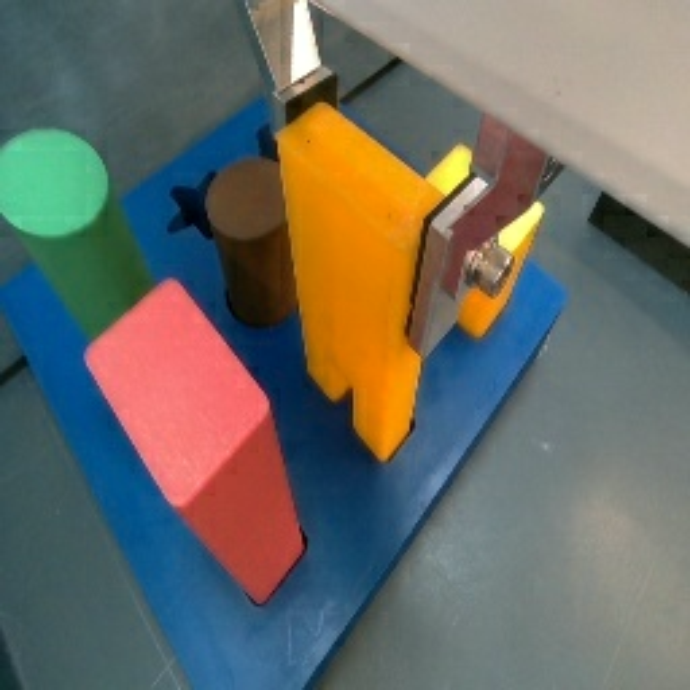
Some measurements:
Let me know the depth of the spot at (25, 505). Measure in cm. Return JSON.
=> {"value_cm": 23.6}
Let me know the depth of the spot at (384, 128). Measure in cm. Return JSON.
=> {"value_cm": 37.1}
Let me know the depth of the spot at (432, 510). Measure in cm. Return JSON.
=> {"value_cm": 22.2}
